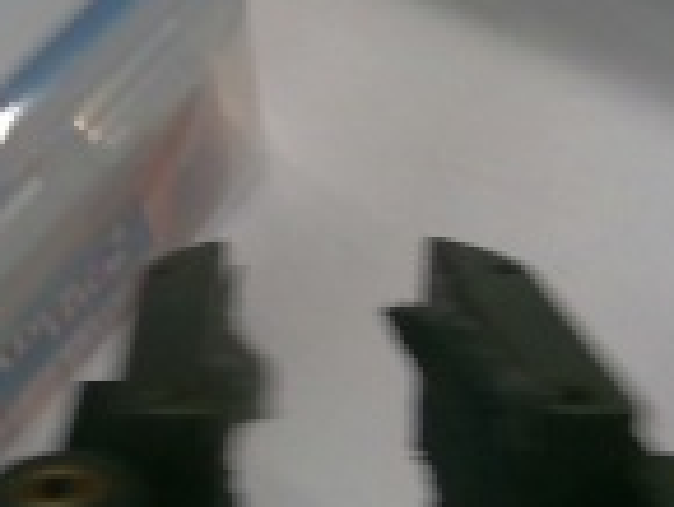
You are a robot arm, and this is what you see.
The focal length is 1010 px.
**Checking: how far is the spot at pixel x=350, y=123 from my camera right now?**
195 mm.

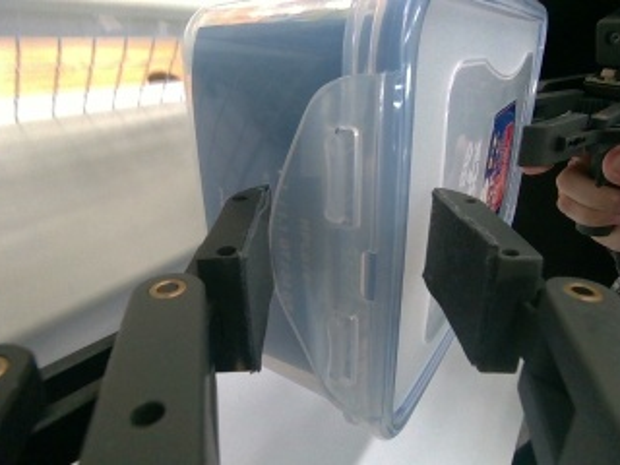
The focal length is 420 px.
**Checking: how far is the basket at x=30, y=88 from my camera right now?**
321 mm.

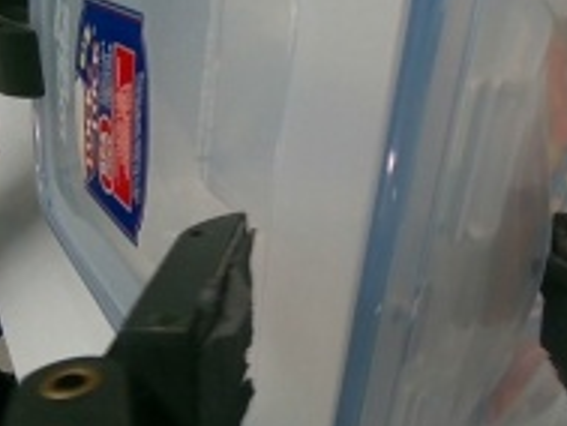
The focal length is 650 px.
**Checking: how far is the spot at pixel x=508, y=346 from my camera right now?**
107 mm.

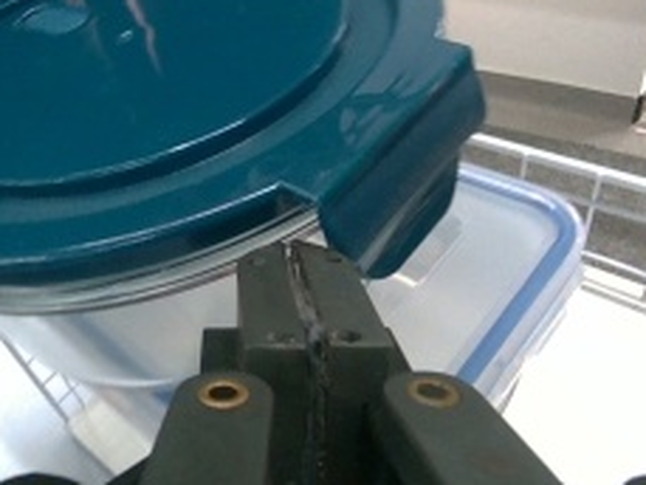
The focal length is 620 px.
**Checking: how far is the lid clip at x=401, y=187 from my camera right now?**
117 mm.

